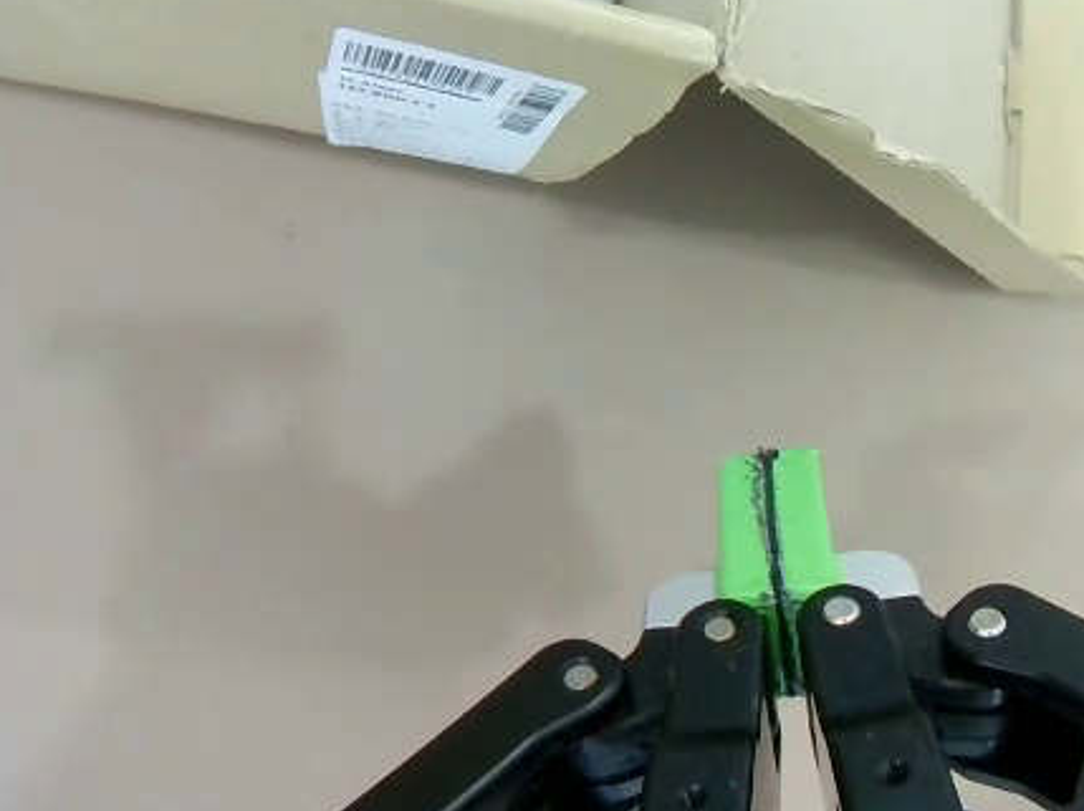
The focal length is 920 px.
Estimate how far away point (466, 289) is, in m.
0.260
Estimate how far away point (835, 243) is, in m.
0.305
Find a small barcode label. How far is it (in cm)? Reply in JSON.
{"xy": [453, 97], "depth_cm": 18.4}
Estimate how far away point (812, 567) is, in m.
0.118
